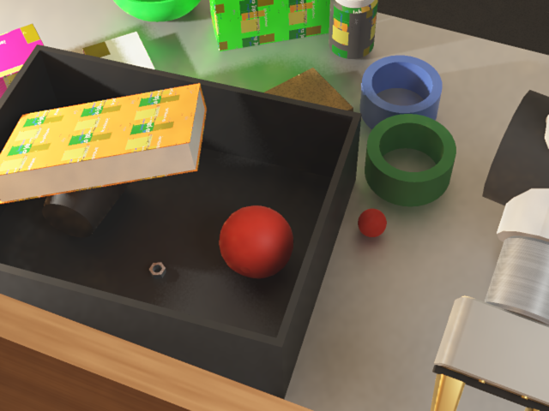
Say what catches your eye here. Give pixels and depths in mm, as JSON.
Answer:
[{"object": "ball", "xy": [371, 223], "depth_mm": 985}]

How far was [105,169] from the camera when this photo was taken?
2.856 ft

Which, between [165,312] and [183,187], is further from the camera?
[183,187]

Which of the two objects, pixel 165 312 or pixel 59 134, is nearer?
pixel 165 312

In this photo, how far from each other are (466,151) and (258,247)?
0.325 metres

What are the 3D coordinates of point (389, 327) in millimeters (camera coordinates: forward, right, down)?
(940, 124, 132)

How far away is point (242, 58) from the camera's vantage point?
3.897 ft

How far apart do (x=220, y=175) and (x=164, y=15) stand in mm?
265

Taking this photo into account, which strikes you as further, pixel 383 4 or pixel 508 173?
pixel 383 4

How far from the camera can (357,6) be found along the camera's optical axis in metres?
1.102

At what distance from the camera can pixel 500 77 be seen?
115.5 cm

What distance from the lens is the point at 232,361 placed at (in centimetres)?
85.6

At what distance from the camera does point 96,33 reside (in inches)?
48.17

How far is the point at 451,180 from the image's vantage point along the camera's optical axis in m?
1.056

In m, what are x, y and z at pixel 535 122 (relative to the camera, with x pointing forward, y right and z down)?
(0.672, 0.202, -0.064)

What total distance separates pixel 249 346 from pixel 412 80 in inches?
18.77

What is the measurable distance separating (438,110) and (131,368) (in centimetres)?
80.2

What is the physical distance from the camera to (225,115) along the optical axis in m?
1.026
